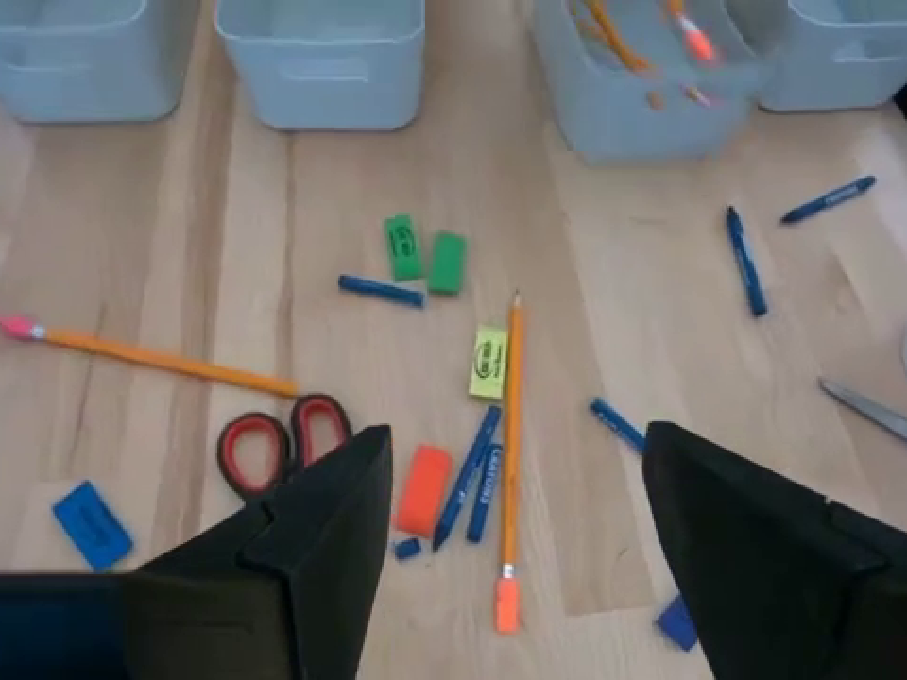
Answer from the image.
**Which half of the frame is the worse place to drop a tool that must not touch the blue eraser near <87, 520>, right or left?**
left

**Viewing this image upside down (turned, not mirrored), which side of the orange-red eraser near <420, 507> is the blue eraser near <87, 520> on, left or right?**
right

